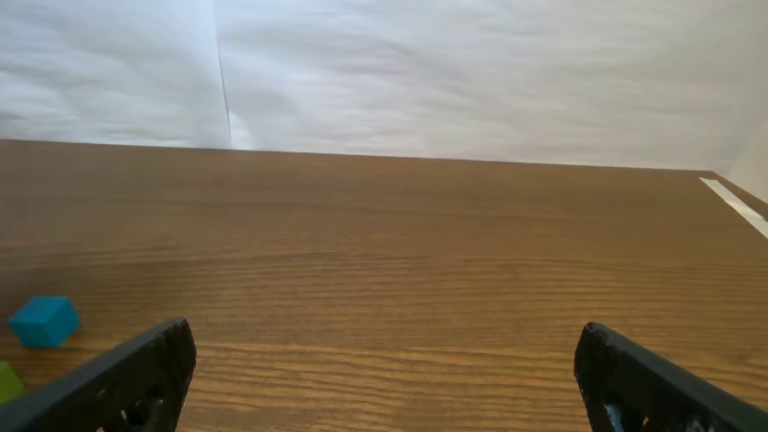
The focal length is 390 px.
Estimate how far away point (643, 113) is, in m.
0.610
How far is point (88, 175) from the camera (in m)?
0.534
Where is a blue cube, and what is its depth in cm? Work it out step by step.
Position in the image: (45, 321)
Opposite edges: (26, 302), (64, 340)
Span in the image = sqrt((64 - 26)**2 + (340 - 302)**2) = 54 px
Real span ~ 4.1 cm
Distance from the camera = focal length * real span / span in the image = 390 * 4.1 / 54 = 29.6 cm
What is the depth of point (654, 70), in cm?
57.5
